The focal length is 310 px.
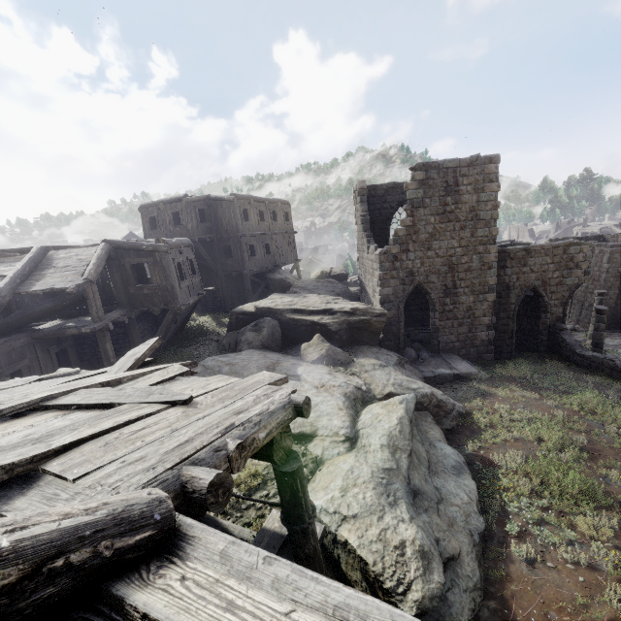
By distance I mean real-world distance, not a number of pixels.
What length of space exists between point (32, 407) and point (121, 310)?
35.0 feet

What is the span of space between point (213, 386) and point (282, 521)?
213cm

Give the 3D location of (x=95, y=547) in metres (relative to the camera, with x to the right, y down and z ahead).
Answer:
(-0.96, 1.06, 1.39)

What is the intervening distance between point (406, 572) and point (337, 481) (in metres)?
1.87

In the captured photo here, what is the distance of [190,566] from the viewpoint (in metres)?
1.57

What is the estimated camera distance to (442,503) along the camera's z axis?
6934 millimetres

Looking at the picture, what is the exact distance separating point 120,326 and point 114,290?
1650mm

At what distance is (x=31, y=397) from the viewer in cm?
381

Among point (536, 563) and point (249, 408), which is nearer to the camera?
point (249, 408)

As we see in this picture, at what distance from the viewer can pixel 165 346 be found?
15.6m

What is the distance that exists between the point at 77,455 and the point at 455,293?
54.5 feet

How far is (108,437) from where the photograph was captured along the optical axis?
290cm

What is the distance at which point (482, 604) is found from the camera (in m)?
5.31

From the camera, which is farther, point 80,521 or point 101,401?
point 101,401

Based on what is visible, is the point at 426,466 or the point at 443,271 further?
the point at 443,271

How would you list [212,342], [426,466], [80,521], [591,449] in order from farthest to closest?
[212,342] > [591,449] > [426,466] > [80,521]

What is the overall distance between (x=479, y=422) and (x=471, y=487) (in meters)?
3.54

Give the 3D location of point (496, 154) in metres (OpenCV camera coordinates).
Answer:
(8.78, -7.36, 14.67)

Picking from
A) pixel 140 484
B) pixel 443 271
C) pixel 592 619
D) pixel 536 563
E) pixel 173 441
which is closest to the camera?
pixel 140 484

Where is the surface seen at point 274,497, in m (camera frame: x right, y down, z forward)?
(-0.74, 3.81, 6.34)

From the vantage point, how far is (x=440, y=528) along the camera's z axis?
6105 millimetres

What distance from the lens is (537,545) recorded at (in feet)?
20.5

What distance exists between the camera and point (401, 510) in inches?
224
